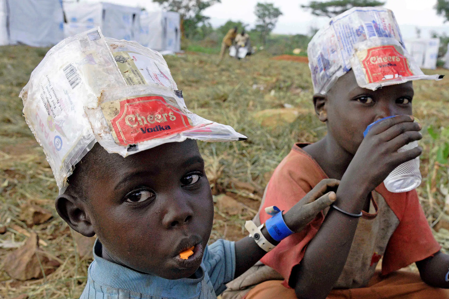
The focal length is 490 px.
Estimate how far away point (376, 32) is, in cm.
68.0
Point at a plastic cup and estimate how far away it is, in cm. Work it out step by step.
Location: (403, 171)
Endpoints: (383, 118), (409, 190)
Apparent span = √((409 - 383)² + (190 - 118)²) = 77 px
True span ≈ 11.0 cm
Depth = focal length × true span / apparent span = 490 × 11.0 / 77 = 70.0 cm
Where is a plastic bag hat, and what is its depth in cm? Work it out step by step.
Location: (108, 102)
Endpoints: (21, 94), (245, 137)
Apparent span = √((245 - 21)² + (137 - 94)²) = 228 px
True span ≈ 21.7 cm
Depth = focal length × true span / apparent span = 490 × 21.7 / 228 = 46.6 cm
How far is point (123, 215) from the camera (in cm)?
47.9
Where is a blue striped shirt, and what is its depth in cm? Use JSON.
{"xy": [156, 290], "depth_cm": 52.4}
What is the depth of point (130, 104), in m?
0.45
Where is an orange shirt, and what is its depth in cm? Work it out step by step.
Location: (372, 232)
Endpoints: (264, 197), (434, 253)
Apparent span = √((434 - 264)² + (253 - 197)²) = 179 px
True span ≈ 26.9 cm
Depth = focal length × true span / apparent span = 490 × 26.9 / 179 = 73.6 cm
